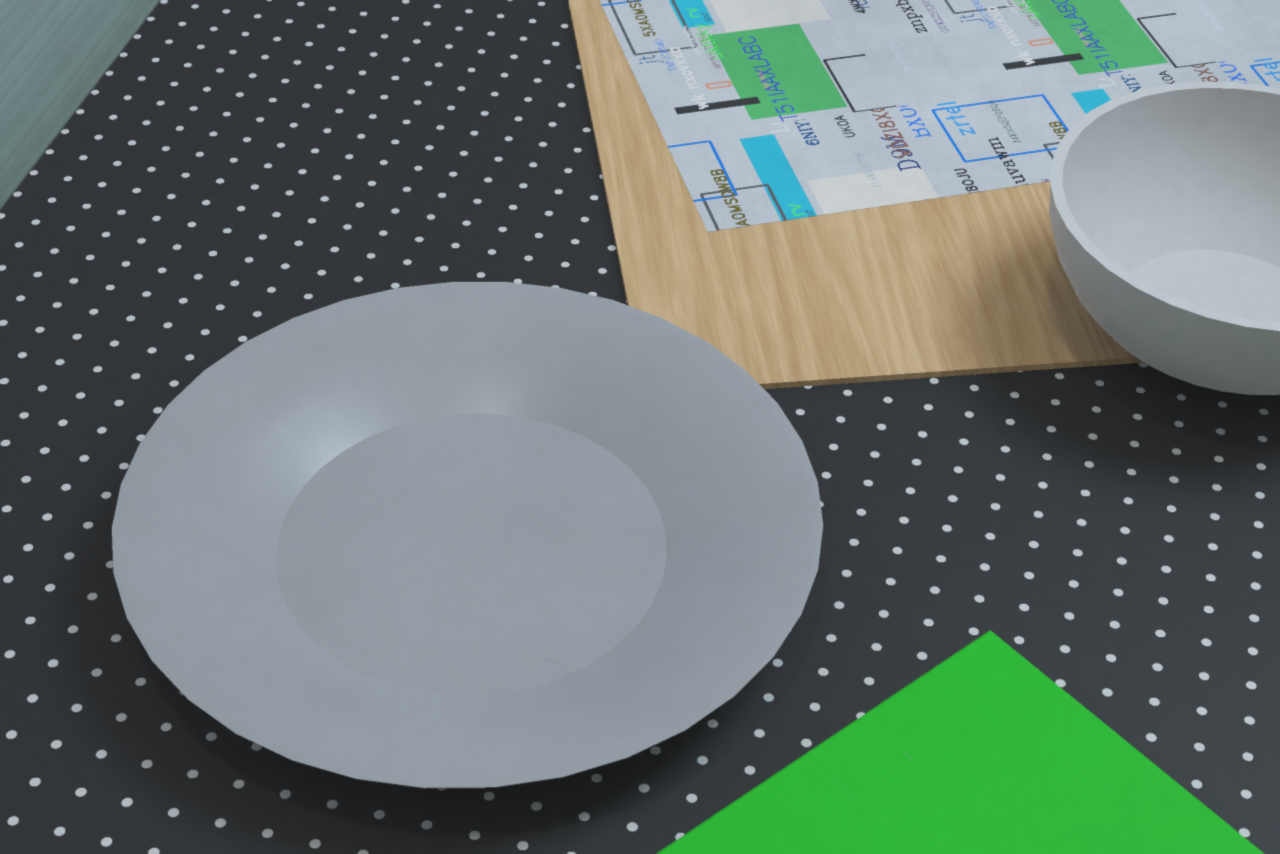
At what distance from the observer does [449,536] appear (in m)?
0.500

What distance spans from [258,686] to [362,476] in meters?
0.075

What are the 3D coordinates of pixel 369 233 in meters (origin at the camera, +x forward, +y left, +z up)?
(0.591, 0.074, 0.053)

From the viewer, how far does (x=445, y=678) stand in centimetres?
46.8

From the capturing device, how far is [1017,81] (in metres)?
0.649

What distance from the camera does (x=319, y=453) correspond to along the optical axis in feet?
1.695

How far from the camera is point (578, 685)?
0.464 m

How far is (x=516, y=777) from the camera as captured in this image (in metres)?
0.433

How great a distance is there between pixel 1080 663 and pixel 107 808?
0.214 meters

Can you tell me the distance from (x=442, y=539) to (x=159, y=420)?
7.3cm

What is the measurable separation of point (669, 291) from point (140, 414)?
141 millimetres

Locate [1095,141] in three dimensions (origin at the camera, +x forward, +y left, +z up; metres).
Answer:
(0.567, -0.120, 0.075)

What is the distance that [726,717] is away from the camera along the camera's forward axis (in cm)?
47.0

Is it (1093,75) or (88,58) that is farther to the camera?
(88,58)

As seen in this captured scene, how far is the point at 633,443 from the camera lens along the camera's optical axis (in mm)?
520

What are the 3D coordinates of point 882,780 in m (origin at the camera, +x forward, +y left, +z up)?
(0.433, -0.049, -0.071)

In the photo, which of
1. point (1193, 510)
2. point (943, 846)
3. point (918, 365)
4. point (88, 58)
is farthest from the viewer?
point (88, 58)

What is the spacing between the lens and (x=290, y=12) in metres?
0.671

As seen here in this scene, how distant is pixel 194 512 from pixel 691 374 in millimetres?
124

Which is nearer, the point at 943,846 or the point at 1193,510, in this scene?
the point at 943,846

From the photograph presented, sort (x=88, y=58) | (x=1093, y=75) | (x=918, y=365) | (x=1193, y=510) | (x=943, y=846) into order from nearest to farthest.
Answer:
(x=943, y=846) → (x=1193, y=510) → (x=918, y=365) → (x=1093, y=75) → (x=88, y=58)

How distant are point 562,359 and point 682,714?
121 mm
